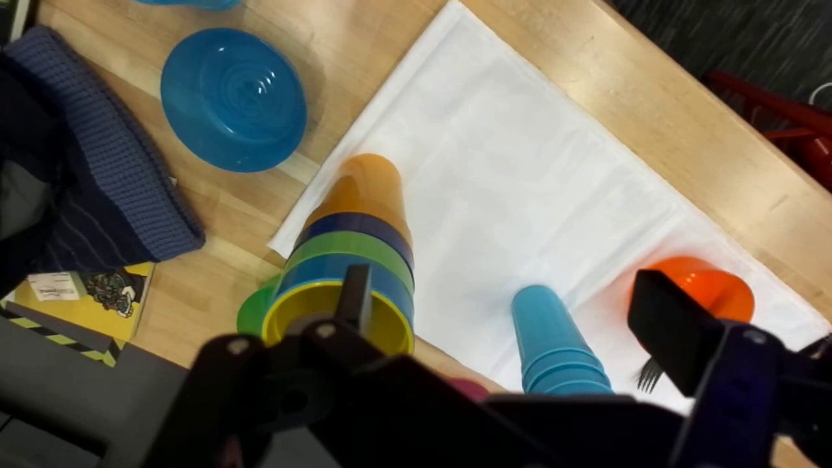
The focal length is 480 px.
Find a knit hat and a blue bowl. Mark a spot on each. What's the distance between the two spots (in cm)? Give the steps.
Knit hat: at (123, 156), depth ≈ 43.9 cm
Blue bowl: at (234, 97), depth ≈ 44.2 cm
Difference in the image plane ≈ 11.5 cm
Depth difference = 44.2 − 43.9 = 0.3 cm
Straight-line distance = √(difference in the image plane² + depth difference²) = √(11.5² + 0.3²) = 11.5 cm
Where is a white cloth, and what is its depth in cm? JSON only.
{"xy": [494, 168], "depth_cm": 47.1}
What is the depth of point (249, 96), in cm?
43.9
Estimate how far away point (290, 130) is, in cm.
43.9
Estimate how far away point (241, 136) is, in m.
0.46
